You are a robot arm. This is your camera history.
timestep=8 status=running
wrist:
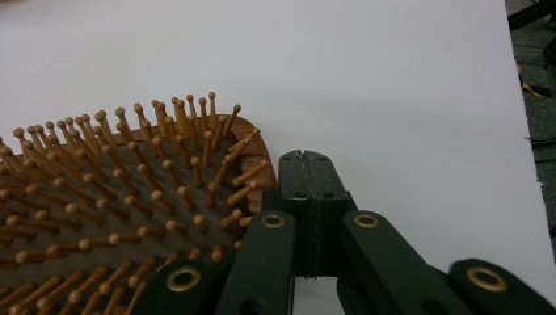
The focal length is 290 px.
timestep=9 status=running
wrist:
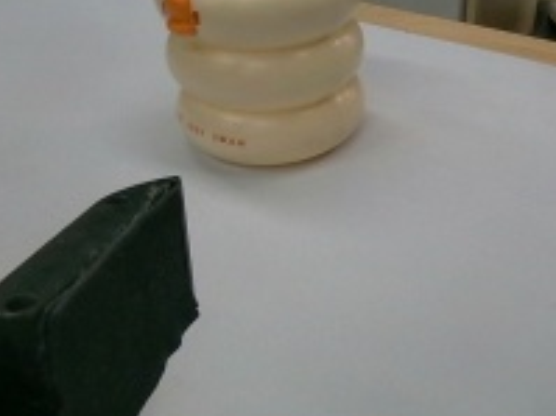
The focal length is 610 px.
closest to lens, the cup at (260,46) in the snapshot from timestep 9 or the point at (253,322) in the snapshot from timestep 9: point at (253,322) in the snapshot from timestep 9
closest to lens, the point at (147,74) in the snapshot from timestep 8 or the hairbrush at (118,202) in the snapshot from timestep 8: hairbrush at (118,202) in the snapshot from timestep 8
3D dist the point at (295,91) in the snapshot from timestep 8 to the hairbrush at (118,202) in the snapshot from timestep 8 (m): 0.10
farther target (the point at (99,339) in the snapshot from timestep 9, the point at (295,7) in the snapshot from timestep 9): point at (295,7) in the snapshot from timestep 9
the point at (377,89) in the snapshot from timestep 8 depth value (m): 0.16
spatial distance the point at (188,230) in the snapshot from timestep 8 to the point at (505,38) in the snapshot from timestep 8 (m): 0.21
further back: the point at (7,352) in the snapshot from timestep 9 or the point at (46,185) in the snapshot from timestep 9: point at (46,185) in the snapshot from timestep 9
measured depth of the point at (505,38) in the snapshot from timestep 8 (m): 0.18
